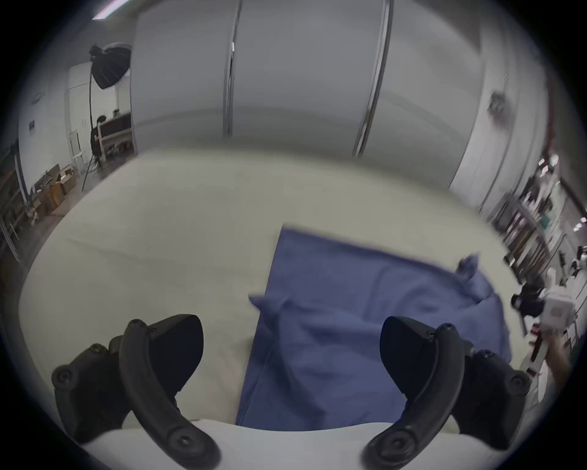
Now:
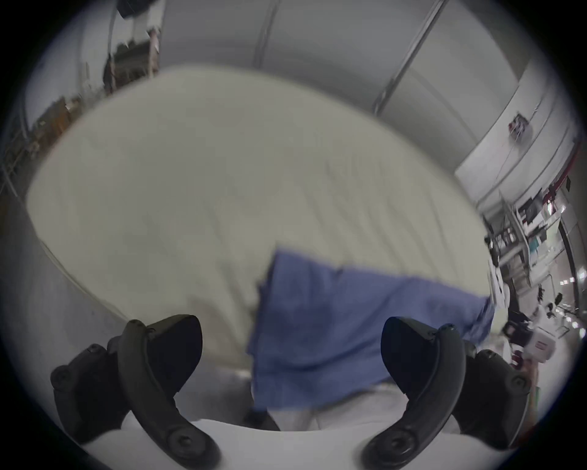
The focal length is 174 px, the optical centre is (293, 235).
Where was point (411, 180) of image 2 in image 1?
[422, 242]
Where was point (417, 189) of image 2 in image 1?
[431, 255]
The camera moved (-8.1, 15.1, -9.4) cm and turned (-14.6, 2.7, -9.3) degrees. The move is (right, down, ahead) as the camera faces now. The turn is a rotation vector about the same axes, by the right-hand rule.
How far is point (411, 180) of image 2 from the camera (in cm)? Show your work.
Match in image 1: (422, 242)
Lens distortion: too large to triangulate
Depth by eye ≈ 45.6 cm
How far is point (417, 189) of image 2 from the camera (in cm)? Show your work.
Match in image 1: (431, 255)
Lens distortion: too large to triangulate
Depth by eye ≈ 43.4 cm
